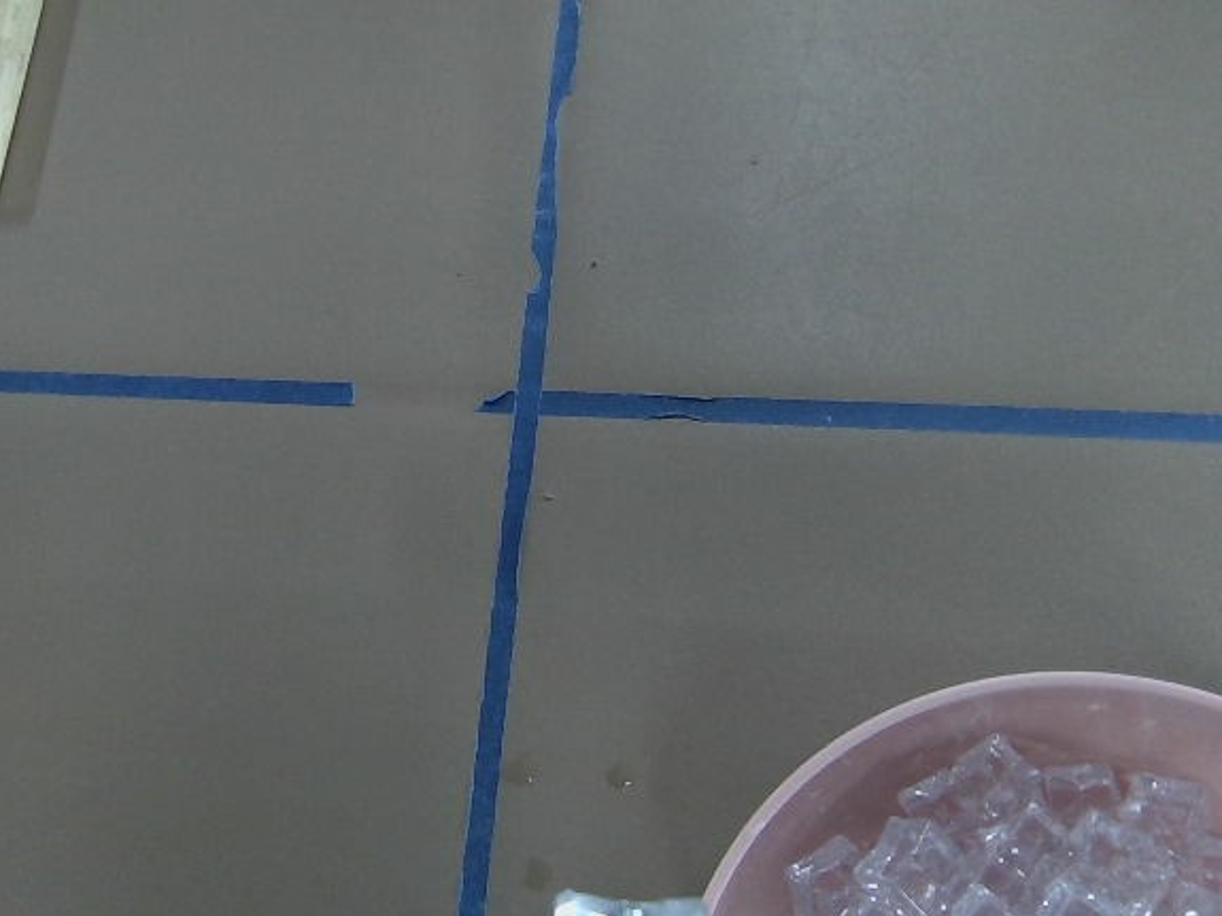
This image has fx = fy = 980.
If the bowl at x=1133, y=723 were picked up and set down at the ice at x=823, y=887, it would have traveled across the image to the left.
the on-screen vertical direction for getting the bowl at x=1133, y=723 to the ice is down
